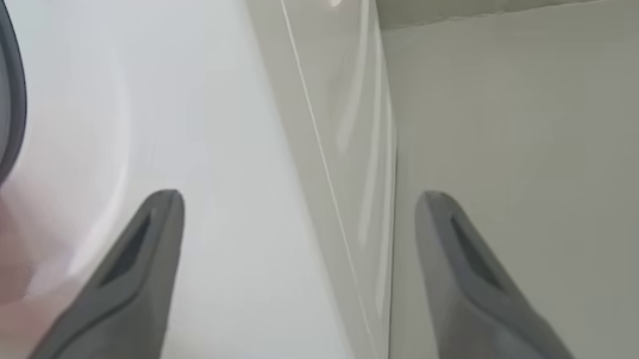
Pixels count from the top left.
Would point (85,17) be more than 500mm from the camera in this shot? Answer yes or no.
No.

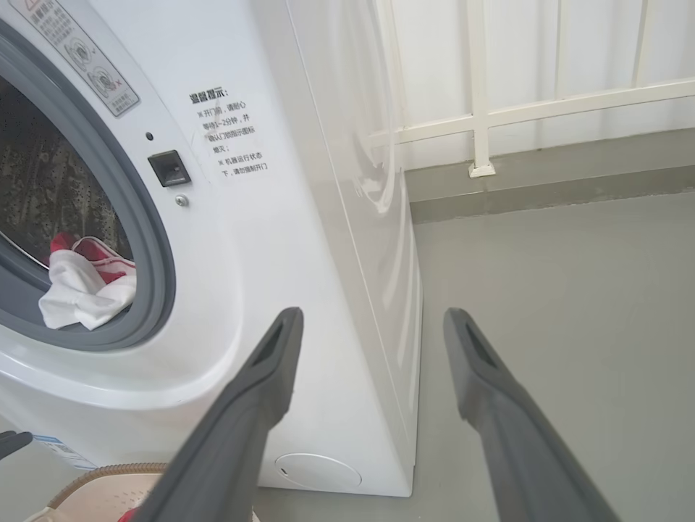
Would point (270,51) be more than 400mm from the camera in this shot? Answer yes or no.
No.

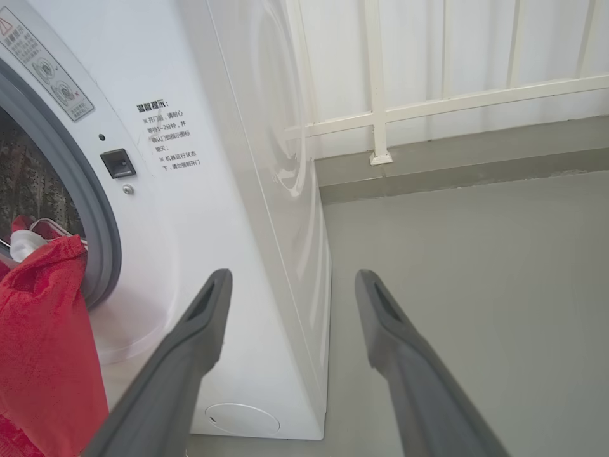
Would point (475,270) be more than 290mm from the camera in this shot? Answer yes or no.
Yes.

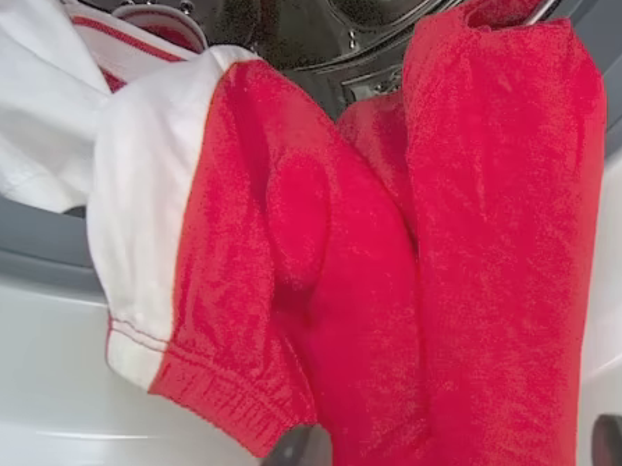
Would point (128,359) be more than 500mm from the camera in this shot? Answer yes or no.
No.

